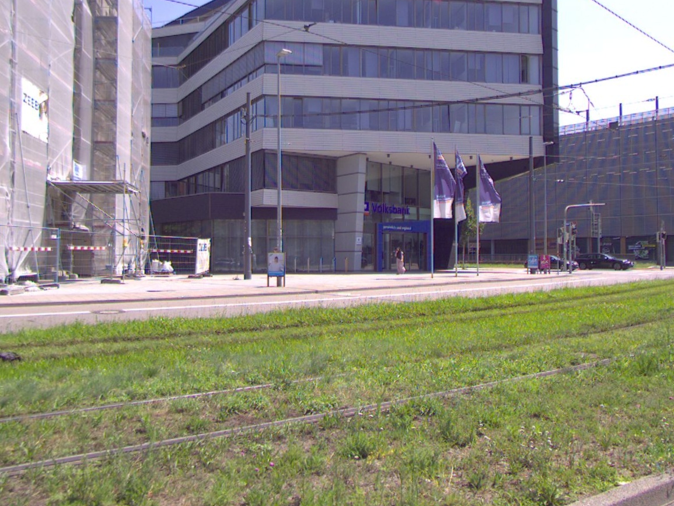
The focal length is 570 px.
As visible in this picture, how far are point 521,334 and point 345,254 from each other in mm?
32574

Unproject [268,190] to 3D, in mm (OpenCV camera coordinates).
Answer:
(-4787, -4207, 39736)

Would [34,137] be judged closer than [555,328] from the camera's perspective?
No

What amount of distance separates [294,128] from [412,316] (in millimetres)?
29761

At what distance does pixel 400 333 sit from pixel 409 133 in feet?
111

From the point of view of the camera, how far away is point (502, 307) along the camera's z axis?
14391 millimetres

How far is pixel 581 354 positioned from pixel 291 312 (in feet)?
19.5

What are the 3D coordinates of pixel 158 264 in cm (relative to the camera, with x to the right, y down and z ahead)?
(-1073, 64, 3411)

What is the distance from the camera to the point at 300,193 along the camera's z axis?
4119 centimetres

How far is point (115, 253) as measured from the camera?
28.4 m

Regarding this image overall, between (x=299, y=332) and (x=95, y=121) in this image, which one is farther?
(x=95, y=121)

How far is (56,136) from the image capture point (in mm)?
23851

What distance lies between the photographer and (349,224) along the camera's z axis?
41.9m

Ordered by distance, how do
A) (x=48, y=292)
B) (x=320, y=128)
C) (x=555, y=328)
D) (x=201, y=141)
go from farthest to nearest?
(x=201, y=141) > (x=320, y=128) > (x=48, y=292) > (x=555, y=328)

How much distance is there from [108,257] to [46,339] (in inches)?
994

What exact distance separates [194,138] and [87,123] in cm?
2320

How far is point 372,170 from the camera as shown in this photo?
4610 cm

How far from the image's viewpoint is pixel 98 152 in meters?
30.6

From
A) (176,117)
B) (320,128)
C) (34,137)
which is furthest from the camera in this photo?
(176,117)

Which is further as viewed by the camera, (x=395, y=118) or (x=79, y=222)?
(x=395, y=118)

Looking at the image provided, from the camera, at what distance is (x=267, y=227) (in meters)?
42.5

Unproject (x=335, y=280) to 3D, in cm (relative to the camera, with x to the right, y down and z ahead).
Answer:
(-6, 105, 2308)

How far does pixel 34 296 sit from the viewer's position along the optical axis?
15.0 m
